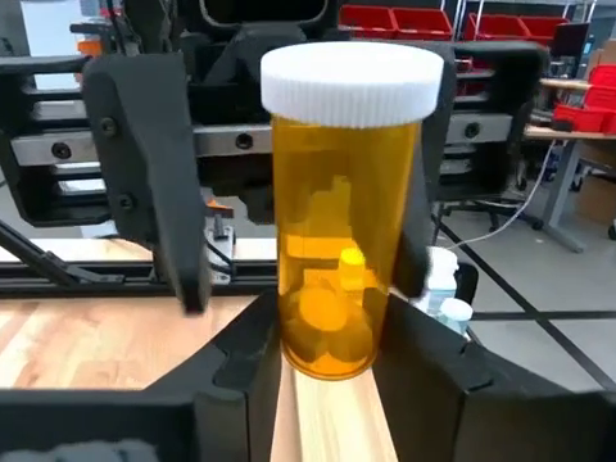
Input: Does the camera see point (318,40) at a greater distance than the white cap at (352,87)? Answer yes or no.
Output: Yes.
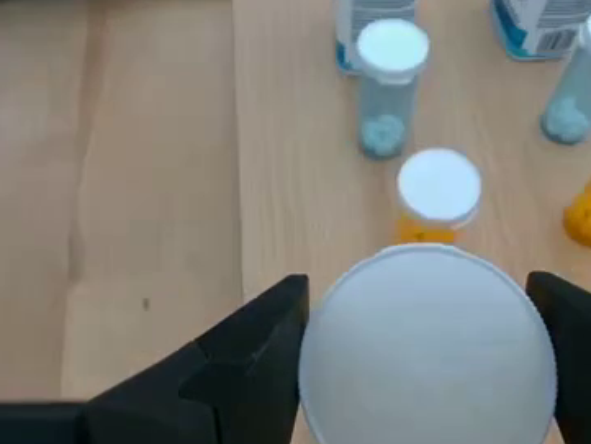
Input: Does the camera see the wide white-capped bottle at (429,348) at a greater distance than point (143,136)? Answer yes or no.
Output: No.
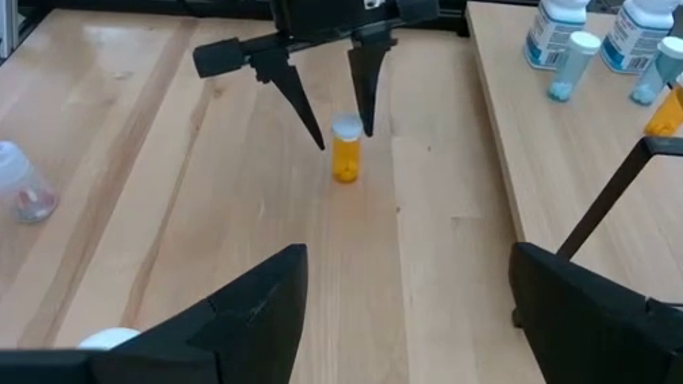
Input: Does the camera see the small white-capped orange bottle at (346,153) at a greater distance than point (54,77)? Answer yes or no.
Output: No.
